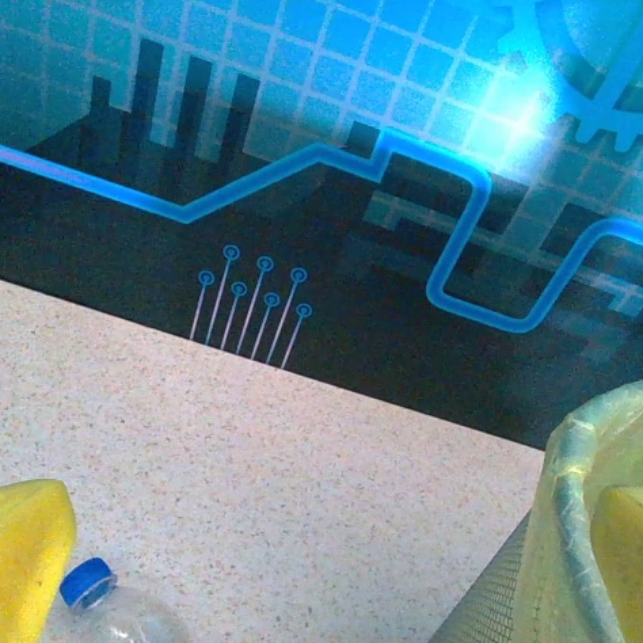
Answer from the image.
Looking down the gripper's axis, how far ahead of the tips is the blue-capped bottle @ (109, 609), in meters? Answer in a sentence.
The forward offset of the blue-capped bottle @ (109, 609) from the gripper's fingertips along the gripper's pointing direction is 0.137 m.
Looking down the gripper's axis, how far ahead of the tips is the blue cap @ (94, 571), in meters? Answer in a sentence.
The forward offset of the blue cap @ (94, 571) from the gripper's fingertips along the gripper's pointing direction is 0.154 m.
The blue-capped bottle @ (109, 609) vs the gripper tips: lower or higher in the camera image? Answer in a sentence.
In the camera image, the blue-capped bottle @ (109, 609) appears lower than the gripper tips.
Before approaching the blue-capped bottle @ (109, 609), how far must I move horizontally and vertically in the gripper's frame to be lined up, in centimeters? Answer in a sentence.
To center the blue-capped bottle @ (109, 609) on the tool axis, the gripper moves 13.8 cm to the left and 23.7 cm down.
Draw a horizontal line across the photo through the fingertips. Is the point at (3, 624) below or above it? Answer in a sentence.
In the photo, the point at (3, 624) is below the fingertips.
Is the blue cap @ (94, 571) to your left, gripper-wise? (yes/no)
Yes
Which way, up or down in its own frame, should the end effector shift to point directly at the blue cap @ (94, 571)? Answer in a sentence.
For pointing at the blue cap @ (94, 571), the required vertical shift in the end effector's frame is down.
